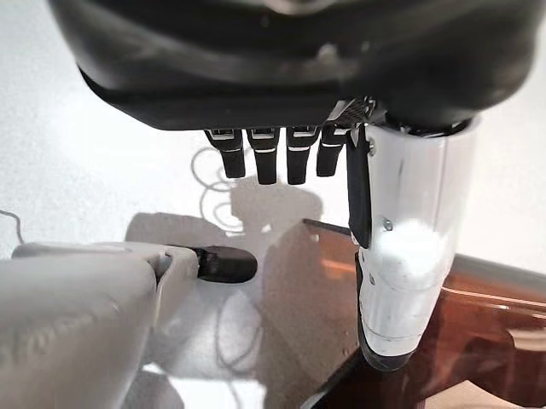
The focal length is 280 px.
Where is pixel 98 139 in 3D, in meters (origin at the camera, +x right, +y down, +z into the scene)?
(-0.326, -0.110, 0.496)

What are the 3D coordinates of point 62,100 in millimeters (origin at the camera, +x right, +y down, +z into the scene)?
(-390, -181, 494)

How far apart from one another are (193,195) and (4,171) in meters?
0.31

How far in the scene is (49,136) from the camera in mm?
481

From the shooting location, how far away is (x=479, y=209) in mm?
625

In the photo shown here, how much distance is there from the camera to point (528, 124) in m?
0.69

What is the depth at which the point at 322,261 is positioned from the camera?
1.769 feet

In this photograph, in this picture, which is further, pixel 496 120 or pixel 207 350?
pixel 496 120

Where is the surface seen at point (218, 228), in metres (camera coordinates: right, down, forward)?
(-0.114, 0.052, 0.512)

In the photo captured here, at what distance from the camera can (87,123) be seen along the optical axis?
1.628 ft

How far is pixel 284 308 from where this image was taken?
509 millimetres

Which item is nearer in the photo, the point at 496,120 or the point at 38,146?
the point at 38,146

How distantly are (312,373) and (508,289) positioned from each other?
389 mm

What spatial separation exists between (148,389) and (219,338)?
0.13 m

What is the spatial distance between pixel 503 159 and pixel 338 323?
0.55 metres

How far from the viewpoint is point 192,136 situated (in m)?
0.53

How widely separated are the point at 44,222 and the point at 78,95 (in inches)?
9.22

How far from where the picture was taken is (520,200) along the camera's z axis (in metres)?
0.65

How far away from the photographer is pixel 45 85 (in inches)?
19.37

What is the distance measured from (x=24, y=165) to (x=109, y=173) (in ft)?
0.44
